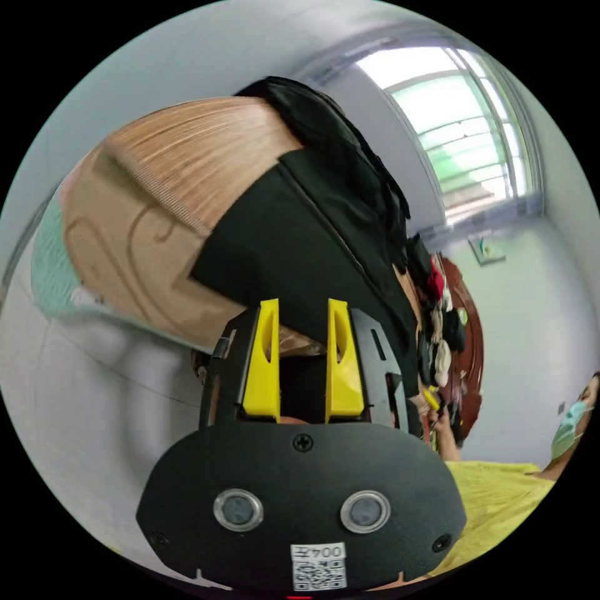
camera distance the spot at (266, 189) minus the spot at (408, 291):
-83.6cm.
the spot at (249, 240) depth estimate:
22.9cm.
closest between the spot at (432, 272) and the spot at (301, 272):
The spot at (301, 272).
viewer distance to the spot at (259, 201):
25.1cm.
